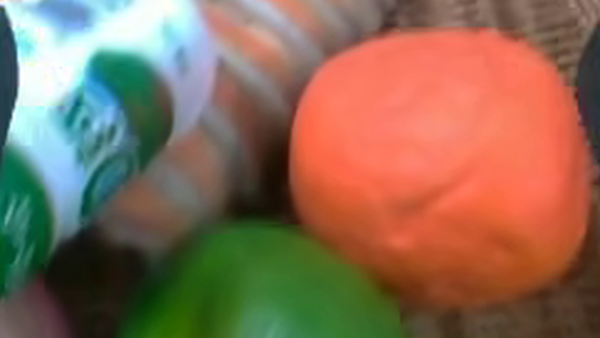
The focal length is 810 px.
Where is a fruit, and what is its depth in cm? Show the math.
Position in the image: (443, 164)
Edges: (440, 30), (440, 304)
Apparent size = 304 − 30 = 274 px
True size ≈ 6.7 cm
Depth = focal length × true size ÷ apparent size = 810 × 6.7 ÷ 274 = 19.8 cm
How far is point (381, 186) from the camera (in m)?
0.187
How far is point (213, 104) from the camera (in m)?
0.220
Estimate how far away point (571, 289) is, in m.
0.242
